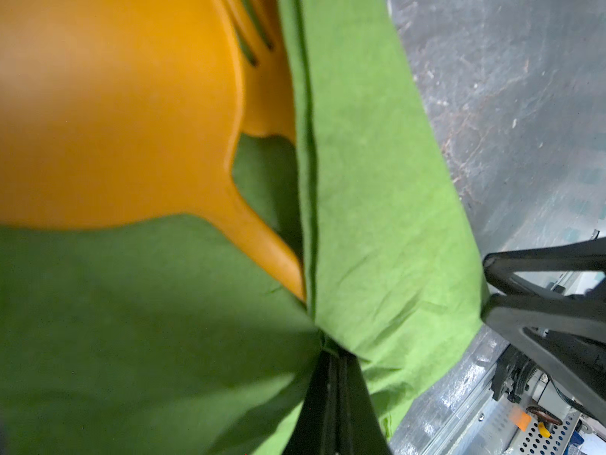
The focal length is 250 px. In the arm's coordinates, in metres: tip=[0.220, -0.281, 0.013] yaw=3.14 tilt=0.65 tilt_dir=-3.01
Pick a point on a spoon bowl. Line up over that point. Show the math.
Spoon bowl: at (97, 118)
Where the gripper would land: (327, 360)
Gap right in the picture ≈ -0.045 m
Gap up in the picture ≈ 0.081 m
Picture right, in the arm's axes = (cos(yaw), sin(yaw)) = (cos(3.14), sin(3.14)) = (-1.000, 0.002)
Picture up, in the arm's axes = (-sin(yaw), cos(yaw)) = (-0.002, -1.000)
Move = gap right × picture right + gap up × picture up = -0.045 × (-1.000, 0.002) + 0.081 × (-0.002, -1.000) = (0.045, -0.081) m
Goal = tip + move = (0.220, -0.281) + (0.045, -0.081) = (0.265, -0.362) m
Distance to move = √(0.045² + (-0.081)²) = 0.093 m
Lined up before moving (within 0.02 m)? 0.093 ≥ 0.02, so no
